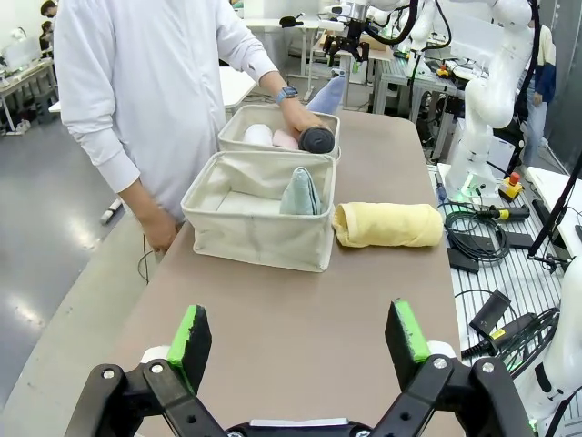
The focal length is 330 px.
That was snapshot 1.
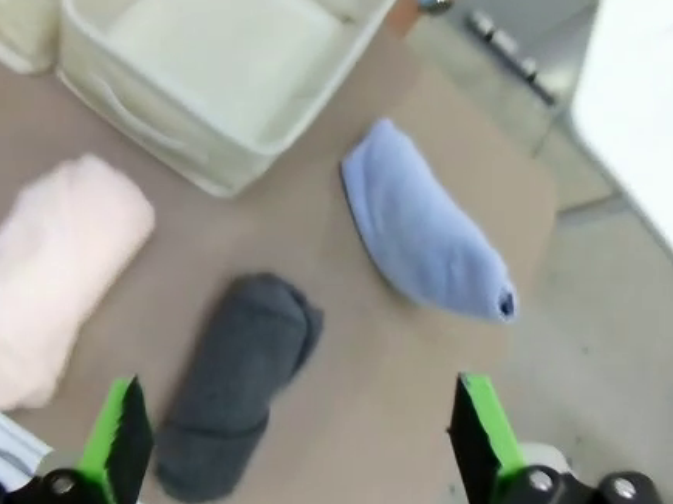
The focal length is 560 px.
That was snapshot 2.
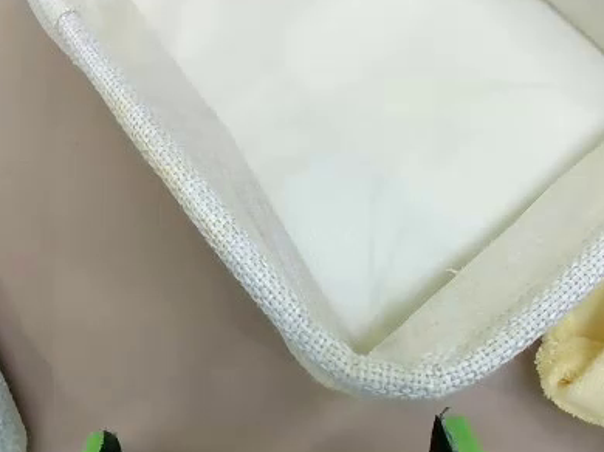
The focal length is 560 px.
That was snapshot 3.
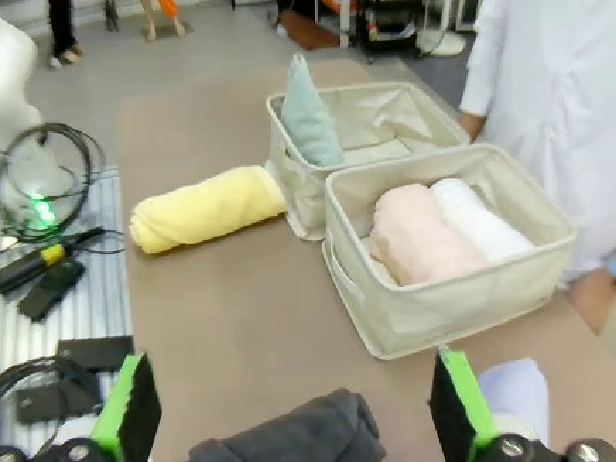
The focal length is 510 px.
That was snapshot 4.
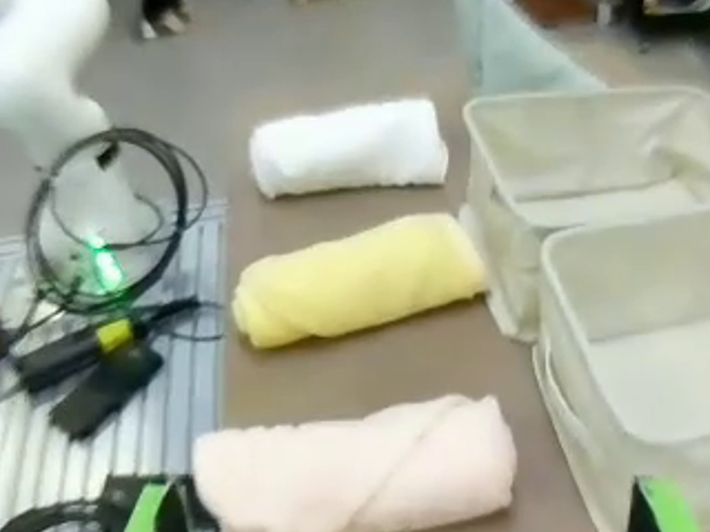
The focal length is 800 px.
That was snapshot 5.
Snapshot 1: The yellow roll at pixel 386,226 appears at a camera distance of sixty-five centimetres.
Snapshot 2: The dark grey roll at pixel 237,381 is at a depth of forty-four centimetres.
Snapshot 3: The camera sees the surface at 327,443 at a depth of twenty-three centimetres.
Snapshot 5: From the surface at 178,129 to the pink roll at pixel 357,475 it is two hundred fifty-two centimetres.
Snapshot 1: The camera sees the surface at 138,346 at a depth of fifty centimetres.
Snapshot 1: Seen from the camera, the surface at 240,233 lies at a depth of sixty centimetres.
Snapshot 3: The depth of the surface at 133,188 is twenty-six centimetres.
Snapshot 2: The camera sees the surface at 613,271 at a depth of two hundred eighteen centimetres.
